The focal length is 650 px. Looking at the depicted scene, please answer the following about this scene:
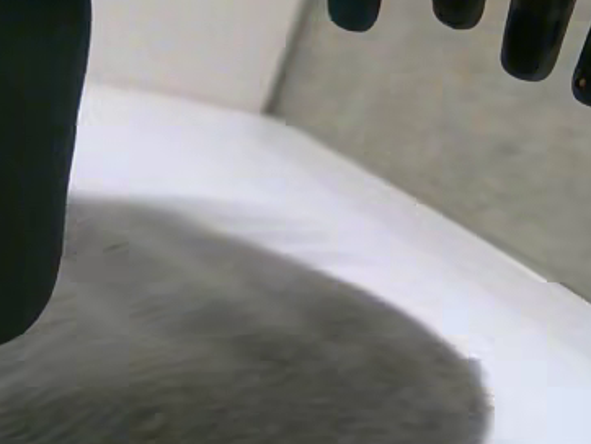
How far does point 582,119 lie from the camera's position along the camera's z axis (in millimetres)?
590

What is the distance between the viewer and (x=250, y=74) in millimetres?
770

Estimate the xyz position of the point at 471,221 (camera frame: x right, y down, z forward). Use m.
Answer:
(0.173, -0.001, 0.627)

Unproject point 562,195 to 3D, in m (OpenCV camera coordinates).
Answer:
(0.250, -0.025, 0.591)

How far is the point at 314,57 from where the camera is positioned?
726 millimetres

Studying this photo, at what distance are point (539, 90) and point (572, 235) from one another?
143 millimetres

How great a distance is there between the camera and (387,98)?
2.234 ft

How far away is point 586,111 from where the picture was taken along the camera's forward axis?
1.931 ft

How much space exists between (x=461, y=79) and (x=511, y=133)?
0.077 meters

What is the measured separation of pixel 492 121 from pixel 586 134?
0.089 m

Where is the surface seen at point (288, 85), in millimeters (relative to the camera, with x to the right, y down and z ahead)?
(-7, -154, 738)

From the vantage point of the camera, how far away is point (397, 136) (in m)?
0.672

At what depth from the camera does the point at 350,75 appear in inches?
27.71

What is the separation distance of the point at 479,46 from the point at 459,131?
87 mm

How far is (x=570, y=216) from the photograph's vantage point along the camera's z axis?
1.922ft

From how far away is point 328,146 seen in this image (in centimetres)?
70.6
